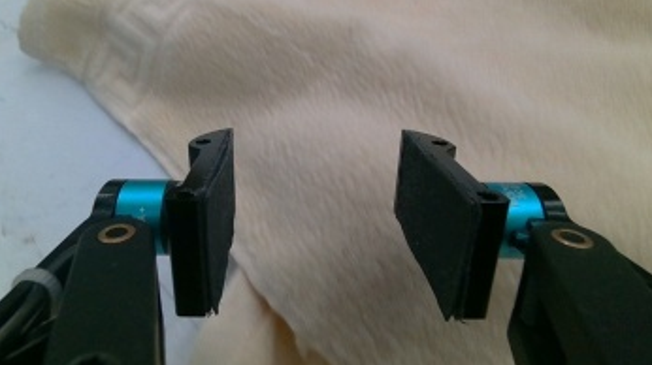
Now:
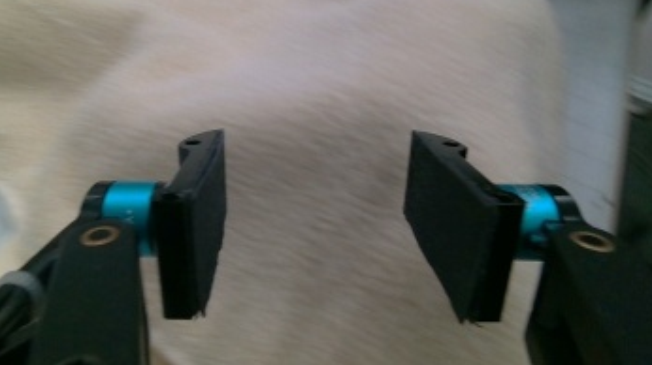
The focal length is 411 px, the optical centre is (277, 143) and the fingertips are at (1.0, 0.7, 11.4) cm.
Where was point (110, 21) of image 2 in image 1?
[321, 32]
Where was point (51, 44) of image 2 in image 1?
[259, 55]
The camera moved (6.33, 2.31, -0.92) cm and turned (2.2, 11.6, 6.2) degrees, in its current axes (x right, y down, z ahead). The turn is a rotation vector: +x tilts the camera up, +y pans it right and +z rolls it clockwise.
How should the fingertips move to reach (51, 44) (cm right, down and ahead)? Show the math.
Same point in image 1: (259, 55)
Lens distortion: small
With the camera's turn undone = (259, 55) rotated by (-2.2, -11.6, -6.2) degrees = (165, 76)
Disparity in x = 165 - 51 = 114 px
Pixels from centre = 165 - 277 = -112 px
Depth = (focal length * move right - pixels from centre * move ahead) / disparity = (411 * 6.33 - (-112) * (-0.92)) / 114 = (2601.63 - 103.04) / 114 = 2498.59 / 114 = 21.9 cm
Right of the camera = (x - centre x) * depth / focal length = (51 - 277) * 21.9 / 411 = -12.0 cm
Down from the camera = (y - centre y) * depth / focal length = (44 - 143) * 21.9 / 411 = -5.3 cm
From the fingertips = (right, down, depth) - fingertips = (-12.0, -5.3, 21.9) - (1.0, 0.7, 11.4) = (-13.0, -6.0, 10.5) cm
Is that point where the fingertips would close? no
